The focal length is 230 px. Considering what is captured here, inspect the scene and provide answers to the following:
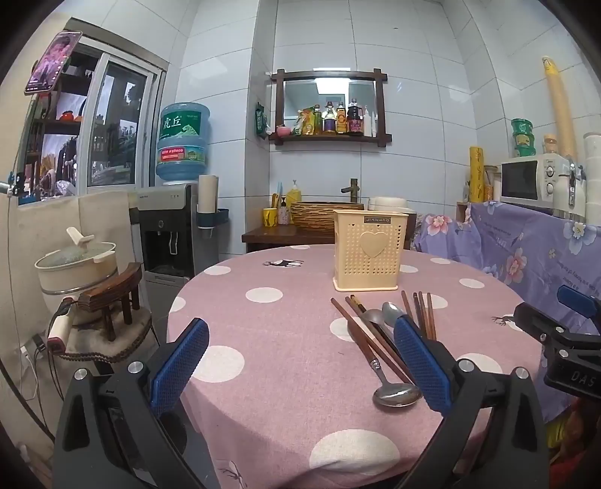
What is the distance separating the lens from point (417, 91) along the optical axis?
44.94 inches

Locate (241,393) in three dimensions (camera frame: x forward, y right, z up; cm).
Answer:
(19.3, -5.9, -14.0)

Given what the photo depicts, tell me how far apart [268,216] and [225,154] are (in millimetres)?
438

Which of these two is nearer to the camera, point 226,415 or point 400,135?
point 226,415

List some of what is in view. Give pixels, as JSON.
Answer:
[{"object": "mirror", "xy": [329, 98]}]

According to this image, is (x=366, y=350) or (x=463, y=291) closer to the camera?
(x=366, y=350)

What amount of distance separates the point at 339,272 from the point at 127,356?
0.521 metres

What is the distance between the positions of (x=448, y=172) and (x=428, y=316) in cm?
136.5

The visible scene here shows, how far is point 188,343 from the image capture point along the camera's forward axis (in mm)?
84

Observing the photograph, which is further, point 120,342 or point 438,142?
point 438,142

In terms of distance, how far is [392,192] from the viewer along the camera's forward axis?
4.455 ft

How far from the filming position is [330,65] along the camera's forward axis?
119.5cm

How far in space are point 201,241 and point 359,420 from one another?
1.008m

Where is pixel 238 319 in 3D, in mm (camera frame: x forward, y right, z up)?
(336, -96, -104)

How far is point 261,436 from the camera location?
0.144 m

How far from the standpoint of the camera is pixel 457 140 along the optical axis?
3.867 ft

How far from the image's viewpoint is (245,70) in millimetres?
929

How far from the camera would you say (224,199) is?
1121 millimetres
